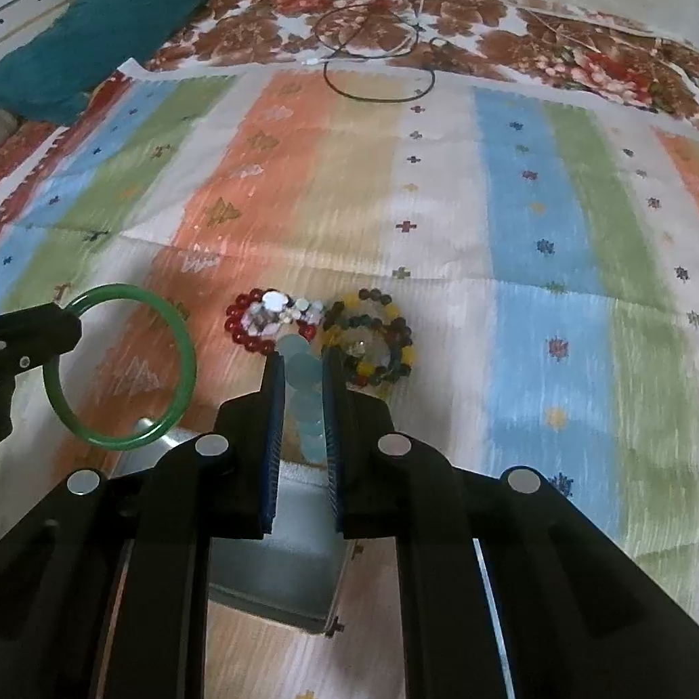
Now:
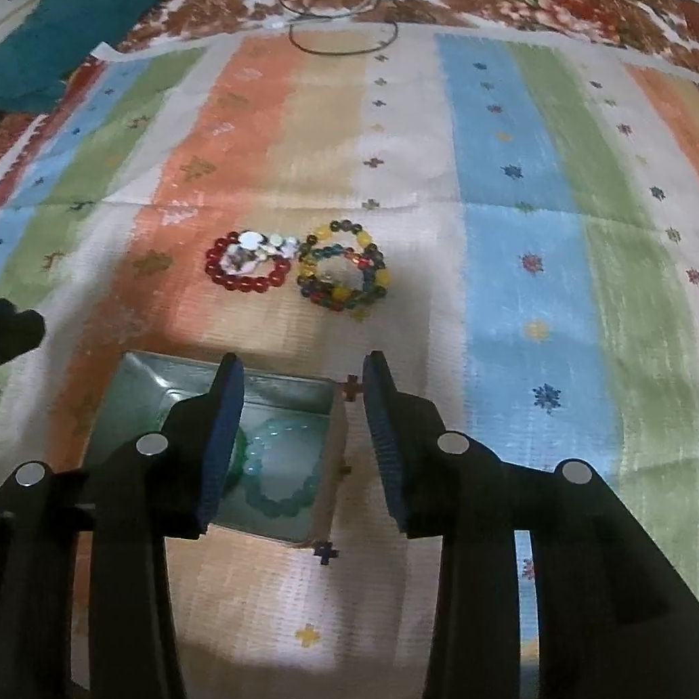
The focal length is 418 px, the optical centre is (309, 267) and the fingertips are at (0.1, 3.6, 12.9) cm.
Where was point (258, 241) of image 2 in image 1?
[282, 303]
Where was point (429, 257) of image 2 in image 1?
[456, 337]
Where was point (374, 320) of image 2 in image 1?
[397, 400]
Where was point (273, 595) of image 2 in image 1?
[277, 663]
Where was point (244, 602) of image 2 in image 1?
[247, 668]
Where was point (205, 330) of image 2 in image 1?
[222, 393]
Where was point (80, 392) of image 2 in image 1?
[86, 443]
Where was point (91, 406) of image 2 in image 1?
[96, 458]
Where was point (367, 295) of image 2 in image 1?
[392, 372]
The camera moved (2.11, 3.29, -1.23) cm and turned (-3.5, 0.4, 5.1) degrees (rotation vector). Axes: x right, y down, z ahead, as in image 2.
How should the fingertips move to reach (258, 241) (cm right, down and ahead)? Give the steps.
Same point in image 1: (282, 303)
Lens distortion: small
With the camera's turn undone = (282, 303) rotated by (3.5, -0.4, -5.1) degrees = (281, 280)
Disparity in y = 280 - 241 = 39 px
Pixels from centre = 280 - 267 = 13 px
Depth = (focal length × move down - pixels from centre × move ahead) / disparity = (418 × 3.29 - 13 × (-1.23)) / 39 = (1375.22 - (-15.99)) / 39 = 1391.21 / 39 = 35.7 cm
Right of the camera = (x - centre x) × depth / focal length = (258 - 309) × 35.7 / 418 = -4.4 cm
Down from the camera = (y - centre y) × depth / focal length = (241 - 267) × 35.7 / 418 = -2.2 cm
Offset = (right, down, depth) - fingertips = (-4.4, -2.2, 35.7) - (0.1, 3.6, 12.9) = (-4.5, -5.8, 22.8) cm
Between the fingers? no
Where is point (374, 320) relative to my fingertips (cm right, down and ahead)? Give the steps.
Same point in image 1: (397, 400)
Lens distortion: too large to triangulate
Depth by eye ≈ 30.5 cm
Right of the camera = (x - centre x) × depth / focal length = (374 - 309) × 30.5 / 418 = 4.7 cm
Down from the camera = (y - centre y) × depth / focal length = (320 - 267) × 30.5 / 418 = 3.9 cm
Offset = (right, down, depth) - fingertips = (4.7, 3.9, 30.5) - (0.1, 3.6, 12.9) = (4.6, 0.3, 17.6) cm
Between the fingers? no
